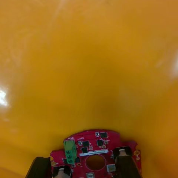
The estimated depth of the circuit board @ x=94, y=164 from the camera is 14.7 cm.
The estimated distance from the circuit board @ x=94, y=164 to pixel x=99, y=114 is 5.8 cm.
The distance from the camera to pixel x=99, y=114 is 13.0 cm.
The camera sees pixel x=34, y=41 at a depth of 10.3 cm.
As the crow flies, pixel x=110, y=153 to pixel x=82, y=60 is 9.4 cm.
The photo places pixel x=110, y=153 at a depth of 14.2 cm.
The camera is separated from pixel x=118, y=48 by 10.8 cm.
